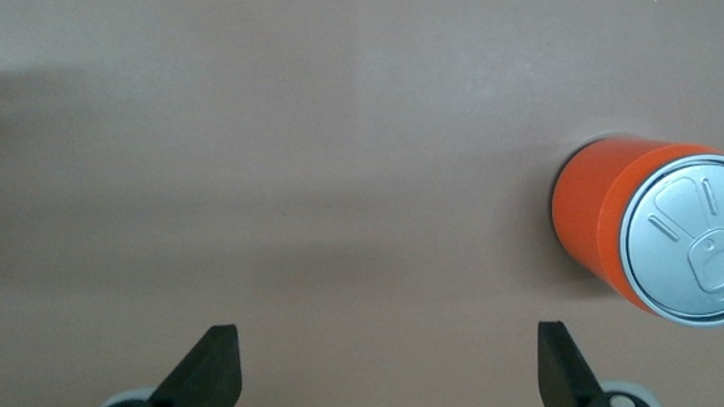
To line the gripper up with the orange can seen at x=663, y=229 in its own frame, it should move 23.8 cm to the right and 5.4 cm down.
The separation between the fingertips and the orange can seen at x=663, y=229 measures 38.9 cm.
